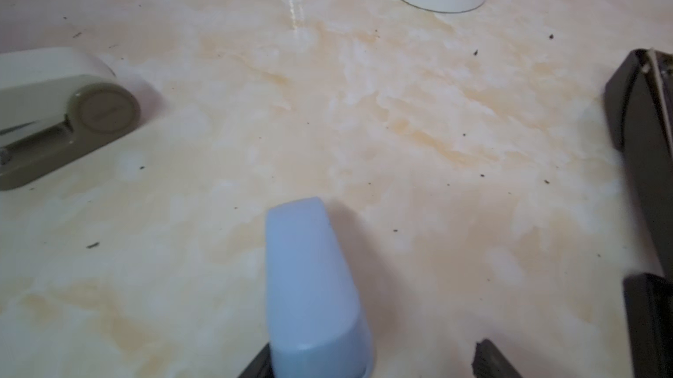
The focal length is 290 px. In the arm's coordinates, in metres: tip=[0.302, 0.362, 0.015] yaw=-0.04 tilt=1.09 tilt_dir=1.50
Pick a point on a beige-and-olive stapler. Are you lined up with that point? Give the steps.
Beige-and-olive stapler: at (46, 104)
Going straight down, the gripper lands at: (373, 361)
Gap right in the image ≈ -0.135 m
Gap up in the image ≈ 0.083 m
Image right, in the arm's axes = (cos(yaw), sin(yaw)) = (cos(-0.04), sin(-0.04)) = (0.999, -0.040)
Image up, in the arm's axes = (-sin(yaw), cos(yaw)) = (0.040, 0.999)
Move = gap right × image right + gap up × image up = -0.135 × (0.999, -0.040) + 0.083 × (0.040, 0.999) = (-0.132, 0.088) m
Goal = tip + move = (0.302, 0.362) + (-0.132, 0.088) = (0.170, 0.450) m
Distance to move = √((-0.132)² + 0.088²) = 0.159 m
Lined up (within 0.02 m)? 0.159 ≥ 0.02, so no
